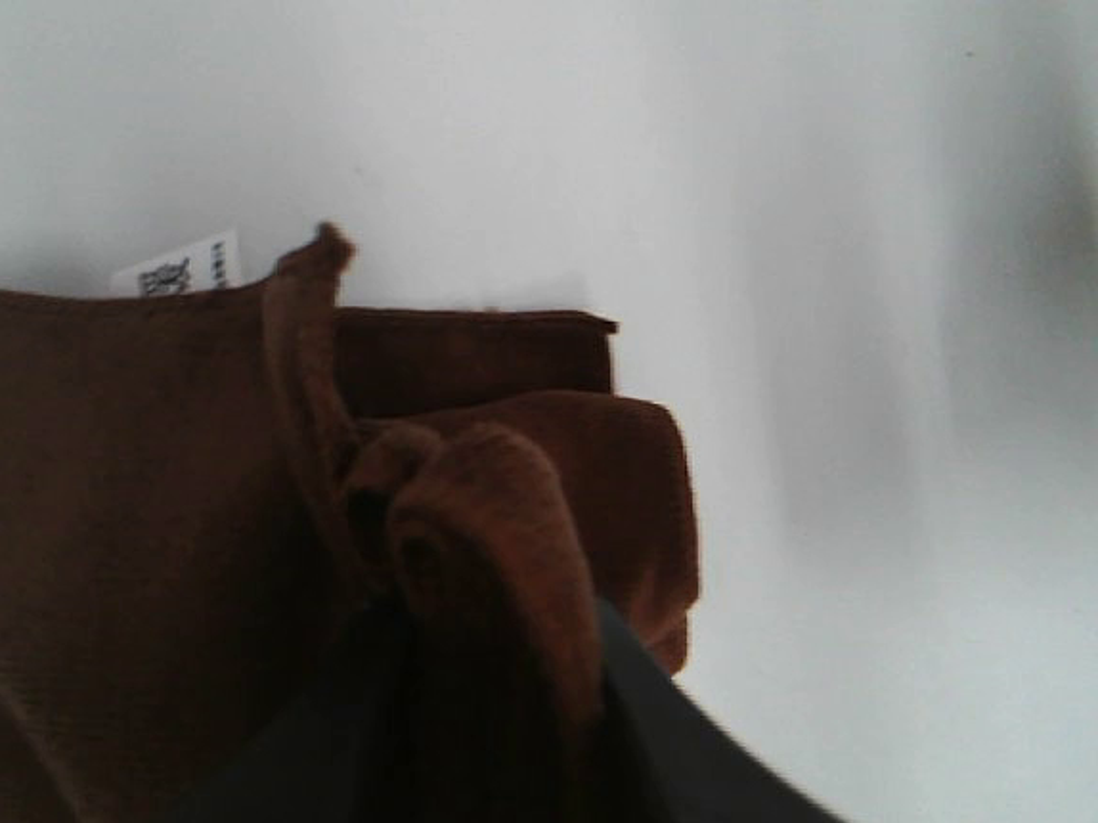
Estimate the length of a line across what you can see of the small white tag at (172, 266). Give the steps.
Physical span ≈ 2.8 cm
Opposite edges: (115, 274), (238, 257)
Apparent span = √((238 - 115)² + (274 - 257)²) = 124 px
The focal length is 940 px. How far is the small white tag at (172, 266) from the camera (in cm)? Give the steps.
Depth = focal length × physical span / apparent span = 940 × 2.8 / 124 = 21.2 cm
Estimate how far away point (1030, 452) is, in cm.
33.1
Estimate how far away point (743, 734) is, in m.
0.277
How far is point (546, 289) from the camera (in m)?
0.264
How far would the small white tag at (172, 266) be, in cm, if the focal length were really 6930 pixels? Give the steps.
Depth = focal length × physical span / apparent span = 6930 × 2.8 / 124 = 156.5 cm
